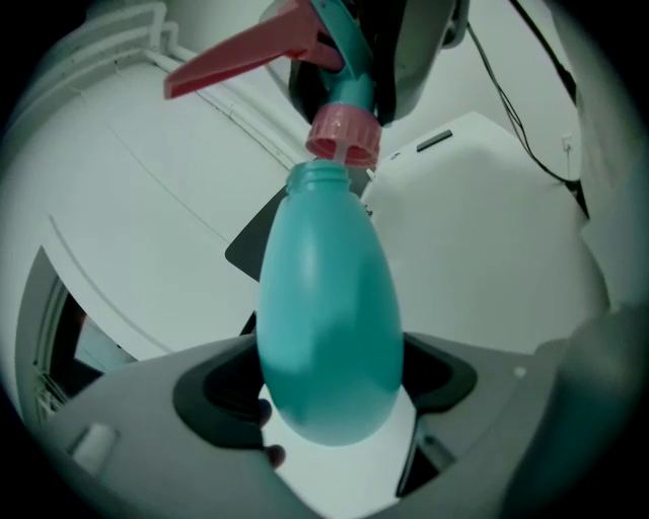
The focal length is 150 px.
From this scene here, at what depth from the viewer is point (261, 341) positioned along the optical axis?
0.073 m

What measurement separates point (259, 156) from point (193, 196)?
0.376 m

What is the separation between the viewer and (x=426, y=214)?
0.963ft

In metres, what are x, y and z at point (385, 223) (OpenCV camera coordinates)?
(0.156, -0.093, 0.384)

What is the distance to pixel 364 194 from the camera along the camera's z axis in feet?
2.046

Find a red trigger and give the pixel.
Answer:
(242,56)

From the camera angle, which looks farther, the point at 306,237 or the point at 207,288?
the point at 207,288

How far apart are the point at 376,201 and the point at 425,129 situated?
54.4 cm

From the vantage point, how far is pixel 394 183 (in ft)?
1.573

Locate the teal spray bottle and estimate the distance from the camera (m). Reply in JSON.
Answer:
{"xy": [327, 304], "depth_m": 0.064}

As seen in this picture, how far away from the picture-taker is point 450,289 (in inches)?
6.96

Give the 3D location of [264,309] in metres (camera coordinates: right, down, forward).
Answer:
(-0.032, 0.026, 0.073)

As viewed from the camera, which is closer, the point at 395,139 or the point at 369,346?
the point at 369,346

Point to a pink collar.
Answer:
(345, 137)

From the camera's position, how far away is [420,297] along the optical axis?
0.205 m

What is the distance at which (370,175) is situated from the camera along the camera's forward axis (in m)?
0.666

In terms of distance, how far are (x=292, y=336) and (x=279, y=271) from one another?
3.1cm

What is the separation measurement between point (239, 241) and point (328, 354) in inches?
14.07

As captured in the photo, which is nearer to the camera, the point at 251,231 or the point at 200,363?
the point at 200,363

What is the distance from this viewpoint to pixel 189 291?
416 millimetres
